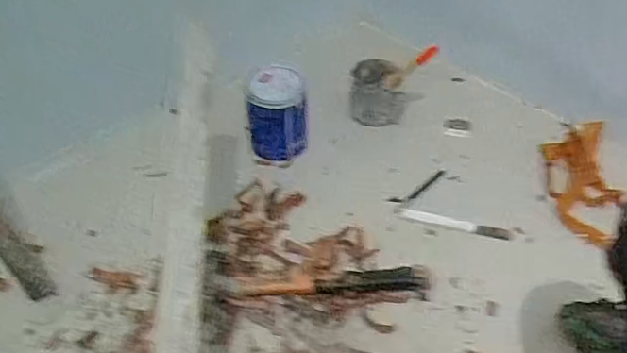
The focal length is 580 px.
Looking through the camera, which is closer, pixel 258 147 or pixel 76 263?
pixel 76 263

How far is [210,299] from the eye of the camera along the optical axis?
0.785m

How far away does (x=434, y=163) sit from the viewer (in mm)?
1044

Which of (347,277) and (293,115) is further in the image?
(293,115)

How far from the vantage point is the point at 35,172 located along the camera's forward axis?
3.211 feet

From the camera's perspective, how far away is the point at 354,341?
2.506 ft

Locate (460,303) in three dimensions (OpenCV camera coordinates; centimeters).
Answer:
(20.5, 17.8, 81.0)

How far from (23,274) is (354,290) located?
464mm

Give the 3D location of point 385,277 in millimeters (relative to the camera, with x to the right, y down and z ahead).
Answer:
(103, 143, 824)

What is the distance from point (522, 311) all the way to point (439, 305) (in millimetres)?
113

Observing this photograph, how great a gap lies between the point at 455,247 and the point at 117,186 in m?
0.563

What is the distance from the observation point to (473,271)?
2.771 ft

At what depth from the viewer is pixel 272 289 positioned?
81.2 cm

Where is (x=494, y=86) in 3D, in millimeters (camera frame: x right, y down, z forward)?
(350, -175, 1122)

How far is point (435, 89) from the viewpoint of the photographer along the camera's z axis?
1.134 metres

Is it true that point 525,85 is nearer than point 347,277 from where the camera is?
No

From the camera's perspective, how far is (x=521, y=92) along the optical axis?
111.2 cm

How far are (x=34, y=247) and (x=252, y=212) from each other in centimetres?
33.0

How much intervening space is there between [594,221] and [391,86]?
0.437 metres

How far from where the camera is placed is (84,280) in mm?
835

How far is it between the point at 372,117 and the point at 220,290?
0.454 meters

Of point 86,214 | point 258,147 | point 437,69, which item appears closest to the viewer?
point 86,214

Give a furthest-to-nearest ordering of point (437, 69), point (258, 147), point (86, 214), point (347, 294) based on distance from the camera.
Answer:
point (437, 69) → point (258, 147) → point (86, 214) → point (347, 294)
